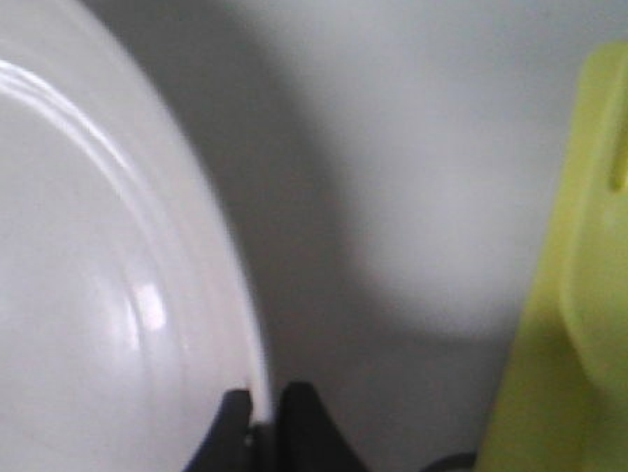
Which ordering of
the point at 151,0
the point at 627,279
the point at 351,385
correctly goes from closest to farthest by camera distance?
the point at 627,279
the point at 351,385
the point at 151,0

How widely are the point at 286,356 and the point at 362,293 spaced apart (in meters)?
0.021

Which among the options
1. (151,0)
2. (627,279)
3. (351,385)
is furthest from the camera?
(151,0)

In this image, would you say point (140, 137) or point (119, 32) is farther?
point (119, 32)

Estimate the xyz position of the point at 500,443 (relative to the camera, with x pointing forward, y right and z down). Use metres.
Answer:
(0.123, 0.032, 0.036)

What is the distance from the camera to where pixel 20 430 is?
151mm

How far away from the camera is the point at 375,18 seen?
148mm

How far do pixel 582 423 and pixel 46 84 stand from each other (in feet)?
0.400

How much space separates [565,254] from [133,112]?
86mm

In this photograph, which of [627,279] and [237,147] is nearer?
[627,279]

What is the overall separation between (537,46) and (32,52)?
102 mm

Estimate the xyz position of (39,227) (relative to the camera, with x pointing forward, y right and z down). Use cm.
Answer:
(14.8, -6.0, -0.2)

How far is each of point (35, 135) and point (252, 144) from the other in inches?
1.87

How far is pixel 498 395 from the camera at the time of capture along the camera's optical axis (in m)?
0.126

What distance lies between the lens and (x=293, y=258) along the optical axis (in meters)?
0.146

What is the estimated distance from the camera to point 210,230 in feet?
0.442

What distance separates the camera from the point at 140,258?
0.142 meters

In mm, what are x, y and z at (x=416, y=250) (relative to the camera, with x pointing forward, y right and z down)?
(138, 20, 3)

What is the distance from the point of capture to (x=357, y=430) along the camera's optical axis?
13.6cm

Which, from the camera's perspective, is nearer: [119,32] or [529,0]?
[529,0]

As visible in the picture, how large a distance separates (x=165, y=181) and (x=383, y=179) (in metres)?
0.045

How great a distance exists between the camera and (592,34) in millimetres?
133

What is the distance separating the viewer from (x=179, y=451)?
138 millimetres
